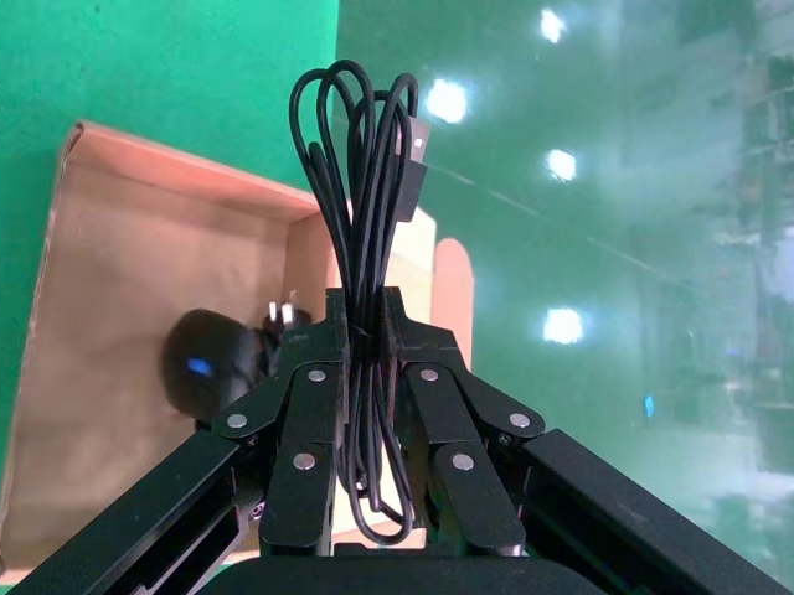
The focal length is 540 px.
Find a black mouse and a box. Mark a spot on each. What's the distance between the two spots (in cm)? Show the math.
Black mouse: at (210, 356), depth ≈ 32.7 cm
Box: at (180, 234), depth ≈ 34.1 cm
Gap in the image plane ≈ 7.8 cm
Depth gap = 34.1 - 32.7 = 1.4 cm
Total distance = √(gap in the image plane² + depth gap²) = √(7.8² + 1.4²) = 7.9 cm
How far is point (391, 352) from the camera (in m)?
0.129
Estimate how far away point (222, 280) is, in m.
0.355
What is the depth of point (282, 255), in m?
0.385
